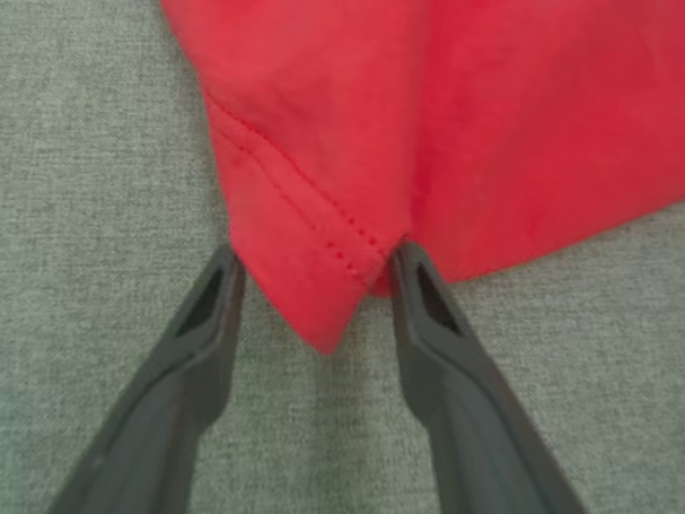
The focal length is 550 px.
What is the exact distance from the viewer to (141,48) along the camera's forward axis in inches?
6.26

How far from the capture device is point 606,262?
152 mm

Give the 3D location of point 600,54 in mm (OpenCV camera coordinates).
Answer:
(79, -62, 169)

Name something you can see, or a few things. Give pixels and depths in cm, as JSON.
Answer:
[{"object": "jersey", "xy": [489, 96], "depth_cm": 15.0}]

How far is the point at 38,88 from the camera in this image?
146mm

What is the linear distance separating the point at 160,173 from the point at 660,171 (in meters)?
0.144

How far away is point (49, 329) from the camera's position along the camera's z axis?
118mm

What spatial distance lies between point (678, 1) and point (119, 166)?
0.644 ft

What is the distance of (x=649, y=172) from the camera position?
166mm

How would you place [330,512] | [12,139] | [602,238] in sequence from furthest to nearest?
[602,238], [12,139], [330,512]

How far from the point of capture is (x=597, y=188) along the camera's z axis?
6.32 inches

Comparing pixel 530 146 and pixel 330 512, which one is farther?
pixel 530 146

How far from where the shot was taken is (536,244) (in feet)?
0.493

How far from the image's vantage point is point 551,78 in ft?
0.518

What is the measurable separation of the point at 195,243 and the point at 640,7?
0.524ft

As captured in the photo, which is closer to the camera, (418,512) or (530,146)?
(418,512)

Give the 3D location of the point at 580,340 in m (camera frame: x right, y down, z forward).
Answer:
(0.058, 0.021, 0.139)

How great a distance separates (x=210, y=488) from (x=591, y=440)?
0.280 ft
